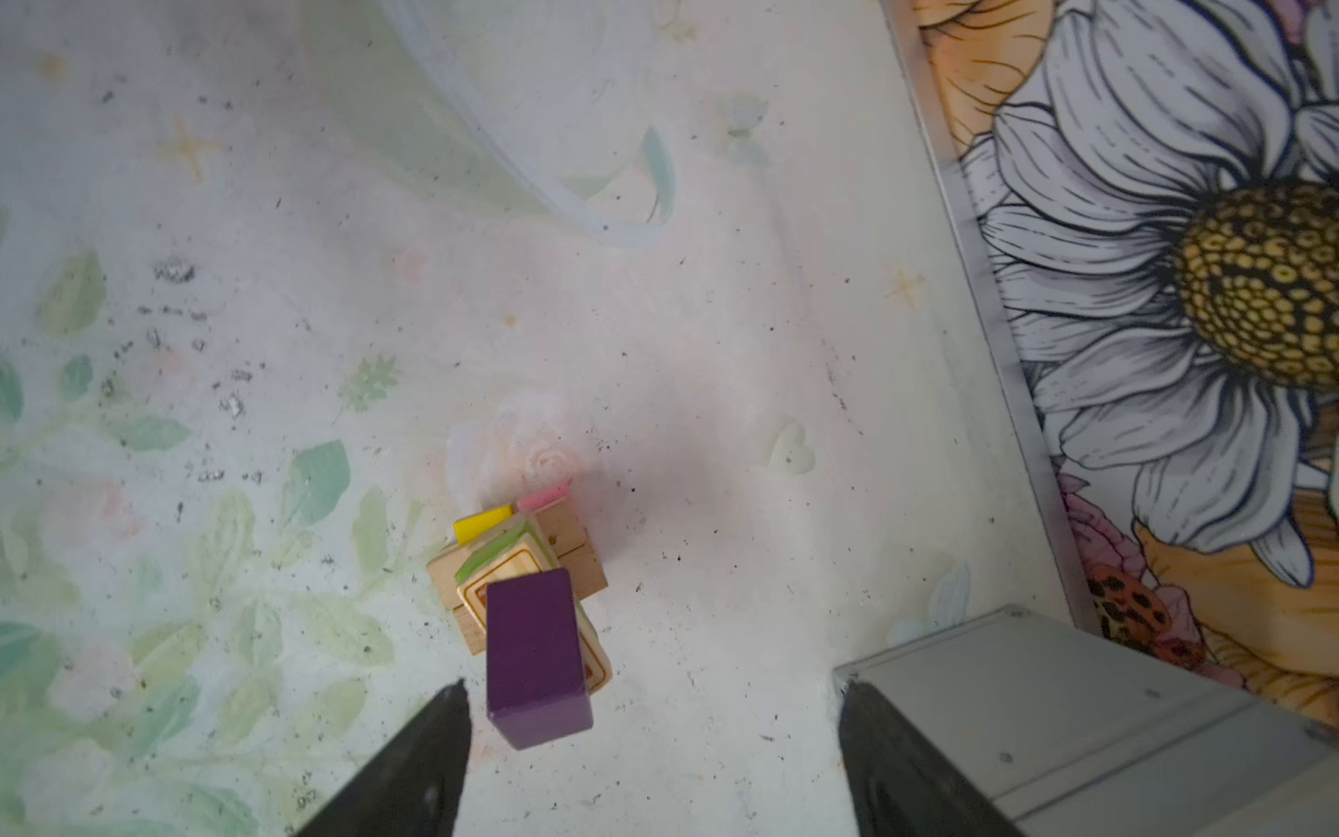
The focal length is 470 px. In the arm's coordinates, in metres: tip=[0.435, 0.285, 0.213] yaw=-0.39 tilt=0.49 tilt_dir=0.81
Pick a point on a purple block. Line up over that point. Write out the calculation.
Purple block: at (537, 672)
Spot straight below the gripper: (590, 525)
Gap right in the image ≈ -0.025 m
Gap up in the image ≈ -0.017 m
Image right, in the arm's axes = (cos(yaw), sin(yaw)) = (cos(-0.39), sin(-0.39)) = (0.925, -0.380)
Image up, in the arm's axes = (-sin(yaw), cos(yaw)) = (0.380, 0.925)
Move = gap right * image right + gap up * image up = -0.025 * (0.925, -0.380) + (-0.017) * (0.380, 0.925) = (-0.030, -0.006) m
Goal = tip + move = (0.435, 0.285) + (-0.030, -0.006) = (0.405, 0.279) m
Distance to move = sqrt((-0.030)^2 + (-0.006)^2) = 0.031 m
Lined up before the move (within 0.02 m)? 0.031 >= 0.02, so no
